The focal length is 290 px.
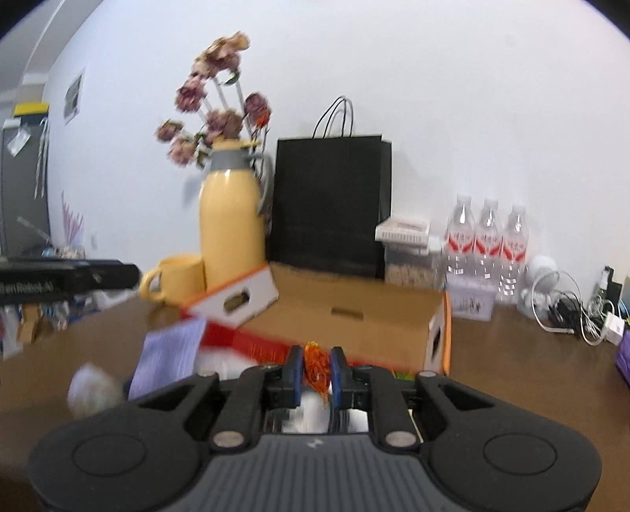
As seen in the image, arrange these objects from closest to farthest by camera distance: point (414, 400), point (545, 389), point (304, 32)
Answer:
point (414, 400) → point (545, 389) → point (304, 32)

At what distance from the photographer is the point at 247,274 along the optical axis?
49.1 centimetres

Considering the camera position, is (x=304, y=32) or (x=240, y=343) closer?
(x=240, y=343)

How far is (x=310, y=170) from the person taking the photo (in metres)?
0.595

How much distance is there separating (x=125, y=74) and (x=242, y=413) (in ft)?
5.171

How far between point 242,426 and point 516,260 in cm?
62.5

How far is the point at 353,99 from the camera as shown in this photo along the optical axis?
1.954 ft

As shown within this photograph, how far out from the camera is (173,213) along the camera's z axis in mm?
955

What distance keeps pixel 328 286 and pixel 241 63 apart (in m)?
0.724

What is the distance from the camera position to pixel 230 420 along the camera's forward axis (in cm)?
6.3

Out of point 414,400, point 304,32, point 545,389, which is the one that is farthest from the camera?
point 304,32

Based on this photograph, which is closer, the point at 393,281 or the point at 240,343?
the point at 240,343

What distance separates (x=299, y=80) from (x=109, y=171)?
42.43 inches

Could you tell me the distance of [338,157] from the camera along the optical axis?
1.824 ft

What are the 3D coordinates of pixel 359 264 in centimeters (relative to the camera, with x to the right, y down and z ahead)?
(8.7, -4.0, 59.6)

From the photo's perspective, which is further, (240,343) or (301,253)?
(301,253)

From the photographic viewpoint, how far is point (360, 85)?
0.576 meters

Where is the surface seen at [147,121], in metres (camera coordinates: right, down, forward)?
(-0.680, -0.652, 0.894)

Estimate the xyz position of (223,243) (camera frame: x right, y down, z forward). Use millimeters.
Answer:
(-183, -79, 549)

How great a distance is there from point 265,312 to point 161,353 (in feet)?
0.839

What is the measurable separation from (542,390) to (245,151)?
25.76 inches

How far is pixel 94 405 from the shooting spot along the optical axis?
0.688ft

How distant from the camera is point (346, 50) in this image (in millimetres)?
552
